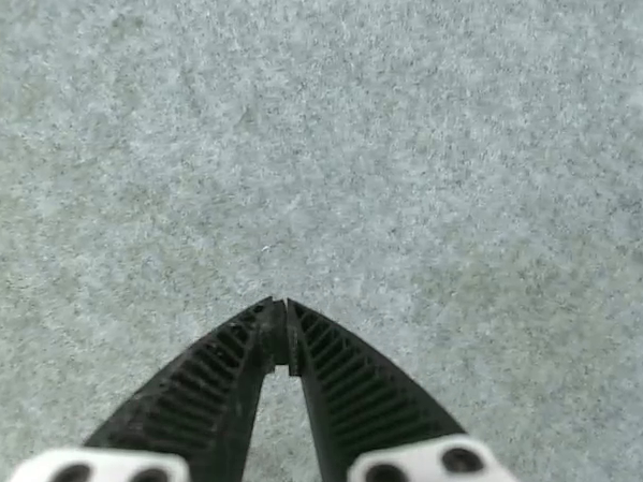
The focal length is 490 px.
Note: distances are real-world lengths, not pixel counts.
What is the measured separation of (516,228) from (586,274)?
0.172ft

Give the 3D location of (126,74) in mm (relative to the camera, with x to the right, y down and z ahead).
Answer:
(-93, -80, 229)

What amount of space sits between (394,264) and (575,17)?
15.8 cm

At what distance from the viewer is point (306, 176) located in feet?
0.829

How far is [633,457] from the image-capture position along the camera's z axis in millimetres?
325

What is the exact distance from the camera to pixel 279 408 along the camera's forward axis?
276mm

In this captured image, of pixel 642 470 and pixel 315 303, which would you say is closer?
pixel 315 303

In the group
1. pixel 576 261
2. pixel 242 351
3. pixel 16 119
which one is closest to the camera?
pixel 242 351

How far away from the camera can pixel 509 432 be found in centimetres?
30.3

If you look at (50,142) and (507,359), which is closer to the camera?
(50,142)

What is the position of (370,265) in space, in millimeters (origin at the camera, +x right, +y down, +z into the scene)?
(27, 13, 267)

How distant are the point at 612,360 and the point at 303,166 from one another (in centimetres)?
22.3

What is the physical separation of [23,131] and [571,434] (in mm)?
353

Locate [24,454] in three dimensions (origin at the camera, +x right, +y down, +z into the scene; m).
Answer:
(-0.161, 0.115, 0.262)

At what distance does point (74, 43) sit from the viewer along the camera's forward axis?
0.223 metres

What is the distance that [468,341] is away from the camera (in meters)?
0.285

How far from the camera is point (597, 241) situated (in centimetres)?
28.3

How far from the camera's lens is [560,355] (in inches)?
11.69

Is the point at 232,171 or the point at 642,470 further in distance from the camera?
the point at 642,470

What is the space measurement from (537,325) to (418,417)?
23.0 centimetres

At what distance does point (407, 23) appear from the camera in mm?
245

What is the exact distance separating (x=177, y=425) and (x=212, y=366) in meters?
0.018

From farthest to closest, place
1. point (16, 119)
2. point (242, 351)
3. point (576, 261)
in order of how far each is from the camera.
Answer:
point (576, 261) → point (16, 119) → point (242, 351)
